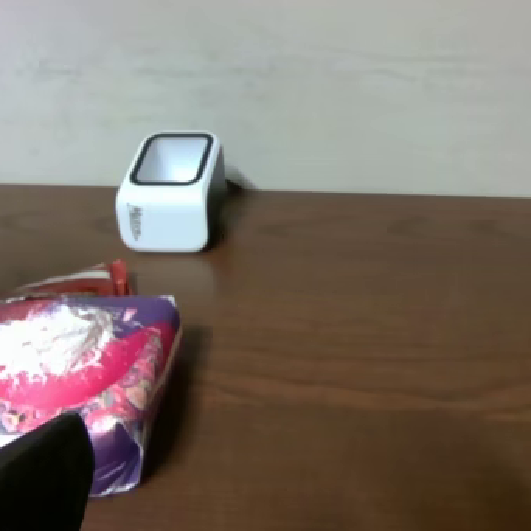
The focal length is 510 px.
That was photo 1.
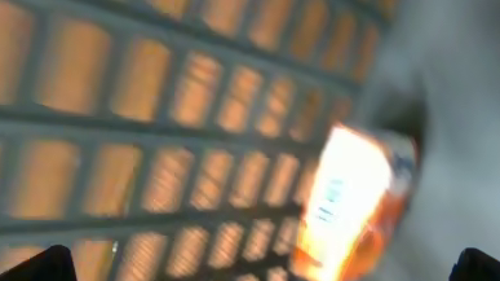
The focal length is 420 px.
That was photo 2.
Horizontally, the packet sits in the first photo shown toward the left.
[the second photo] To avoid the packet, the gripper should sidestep left.
